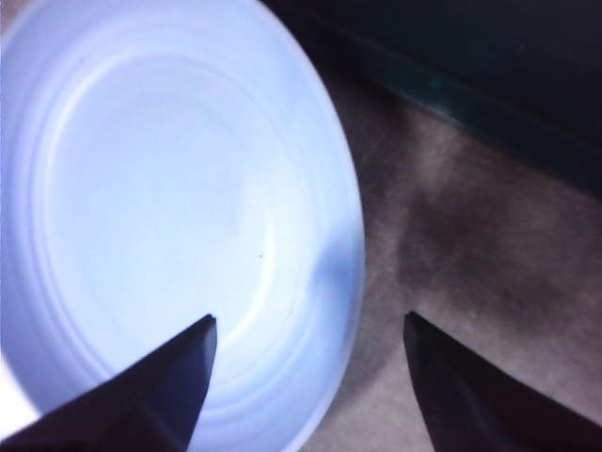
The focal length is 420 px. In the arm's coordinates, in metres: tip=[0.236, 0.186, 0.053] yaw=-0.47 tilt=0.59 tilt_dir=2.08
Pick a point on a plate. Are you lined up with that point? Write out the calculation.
Plate: at (170, 188)
Going straight down, the gripper lands at: (331, 316)
Error right in the image ~ -0.074 m
Error up in the image ~ 0.041 m
Image right, in the arm's axes = (cos(yaw), sin(yaw)) = (cos(-0.47), sin(-0.47)) = (0.892, -0.453)
Image up, in the arm's axes = (-sin(yaw), cos(yaw)) = (0.453, 0.892)
Move = error right * image right + error up * image up = -0.074 * (0.892, -0.453) + 0.041 * (0.453, 0.892) = (-0.047, 0.070) m
Target = tip + move = (0.236, 0.186) + (-0.047, 0.070) = (0.189, 0.256) m
Distance to move = sqrt((-0.047)**2 + 0.070**2) = 0.084 m
Lined up (within 0.02 m)? 0.084 >= 0.02, so no
